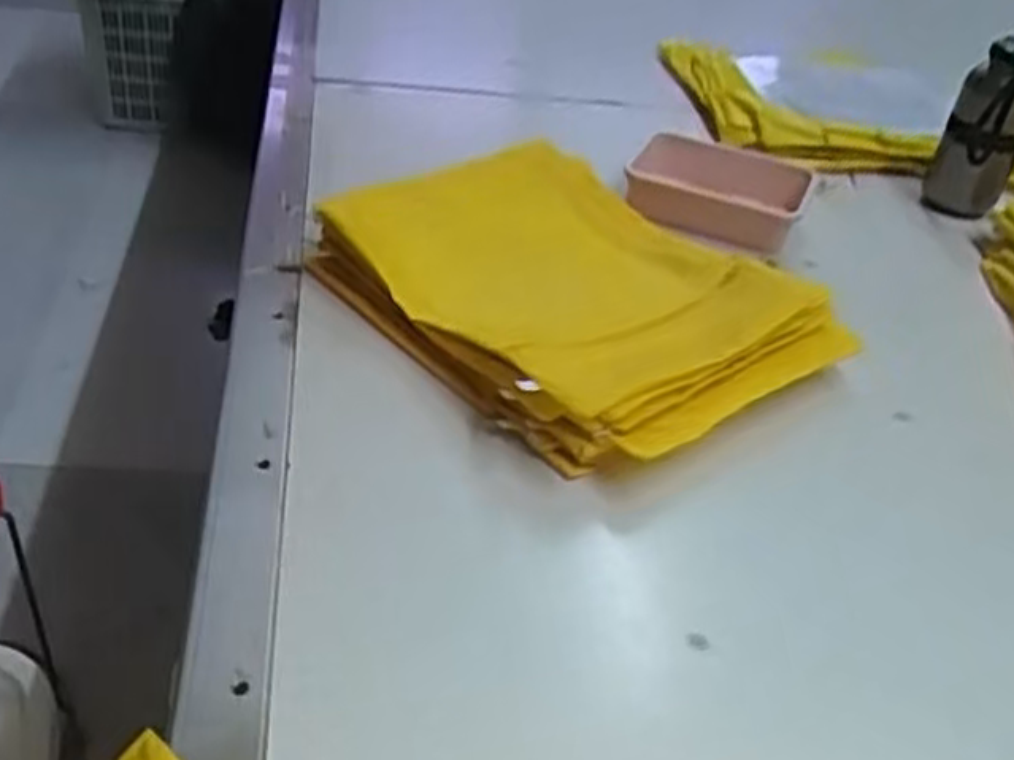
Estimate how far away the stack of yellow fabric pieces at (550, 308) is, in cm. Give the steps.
Opposite edges: (318, 208), (857, 351)
Real size: about 45.7 cm
Size in pixels = sqrt((857 - 318)^2 + (351 - 208)^2) = 558 px
Focal length: about 1090 px
Depth = focal length * real size / size in pixels = 1090 * 45.7 / 558 = 89.3 cm
